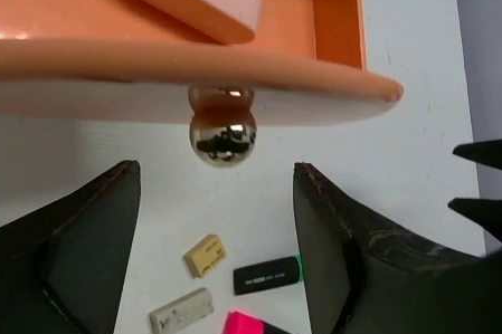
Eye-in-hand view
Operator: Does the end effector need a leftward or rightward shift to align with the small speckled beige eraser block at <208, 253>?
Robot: Confirmed: left.
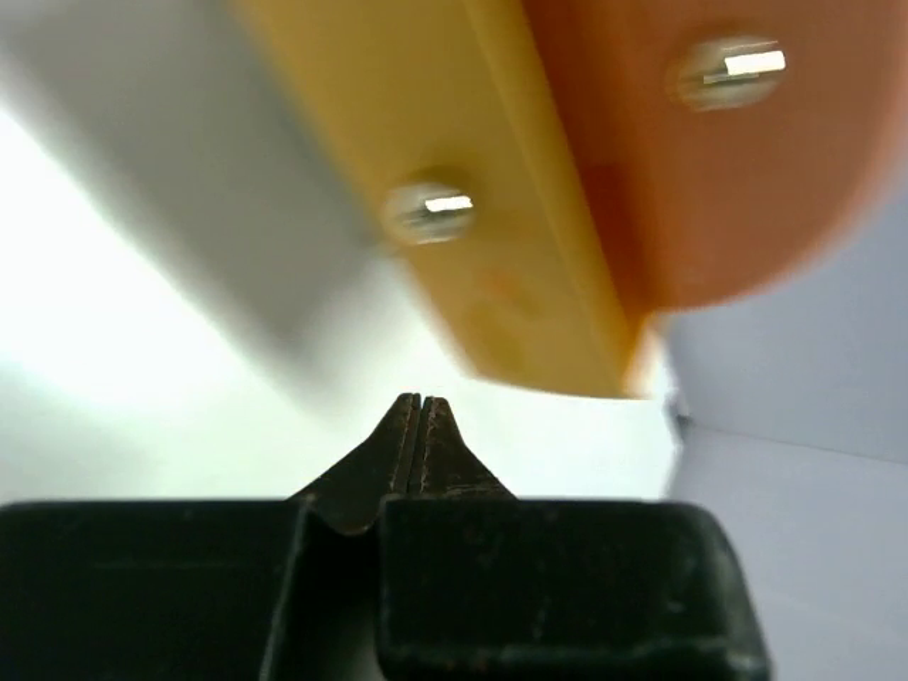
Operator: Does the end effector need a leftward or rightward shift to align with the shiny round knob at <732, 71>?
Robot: Confirmed: right.
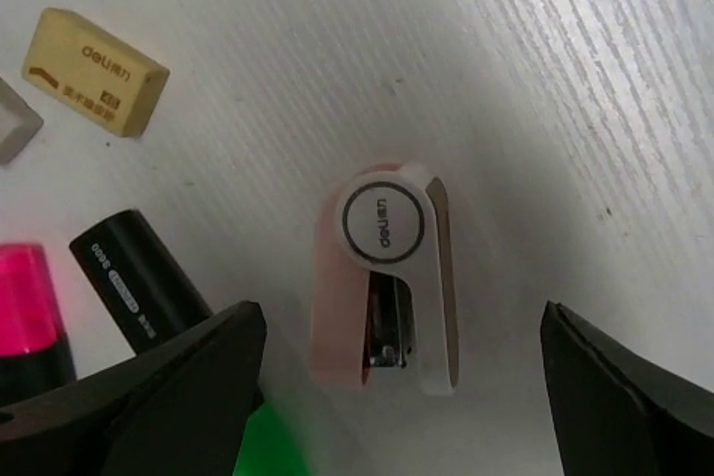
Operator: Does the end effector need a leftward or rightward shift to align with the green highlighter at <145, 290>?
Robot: Confirmed: left.
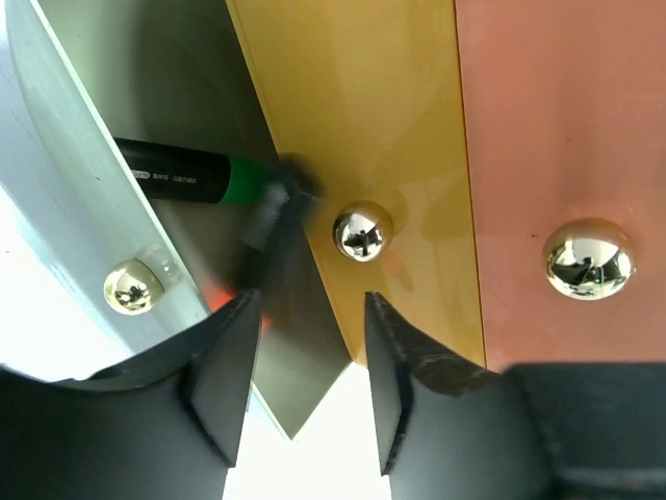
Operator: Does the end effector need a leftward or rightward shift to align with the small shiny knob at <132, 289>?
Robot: Confirmed: left.
